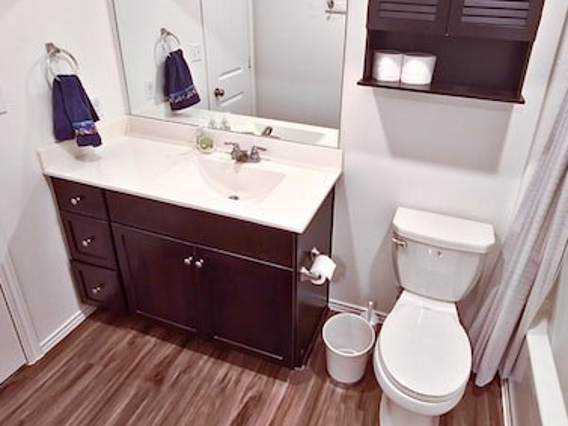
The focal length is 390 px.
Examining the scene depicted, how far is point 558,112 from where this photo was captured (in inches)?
51.0

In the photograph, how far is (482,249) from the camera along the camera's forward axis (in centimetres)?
150

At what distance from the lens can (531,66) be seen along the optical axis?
4.24 feet

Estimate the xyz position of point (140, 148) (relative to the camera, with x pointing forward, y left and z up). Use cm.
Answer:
(203, 70, 34)

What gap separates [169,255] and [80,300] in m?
0.74

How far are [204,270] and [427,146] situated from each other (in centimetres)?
106

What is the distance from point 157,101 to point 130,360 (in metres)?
1.24

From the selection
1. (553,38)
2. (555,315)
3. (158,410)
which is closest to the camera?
(553,38)

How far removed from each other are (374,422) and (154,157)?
151 cm

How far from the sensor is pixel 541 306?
1.54 metres

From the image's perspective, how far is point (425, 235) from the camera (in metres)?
1.56

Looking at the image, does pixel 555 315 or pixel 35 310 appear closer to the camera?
pixel 555 315

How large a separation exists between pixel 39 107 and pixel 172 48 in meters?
0.62

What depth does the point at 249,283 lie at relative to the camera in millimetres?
1648

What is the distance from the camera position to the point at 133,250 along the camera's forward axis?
1840mm

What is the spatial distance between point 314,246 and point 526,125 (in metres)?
0.98

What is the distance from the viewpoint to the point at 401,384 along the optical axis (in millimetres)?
1372

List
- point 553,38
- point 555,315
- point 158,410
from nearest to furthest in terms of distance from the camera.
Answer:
point 553,38 < point 555,315 < point 158,410

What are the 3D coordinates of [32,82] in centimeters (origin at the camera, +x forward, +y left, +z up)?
(164, 100, 54)

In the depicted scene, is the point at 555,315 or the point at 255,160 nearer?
the point at 555,315

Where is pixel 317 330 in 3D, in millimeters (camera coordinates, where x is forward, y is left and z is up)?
(2060, -181, -570)

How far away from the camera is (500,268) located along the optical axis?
160 cm

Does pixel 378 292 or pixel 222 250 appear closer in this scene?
pixel 222 250
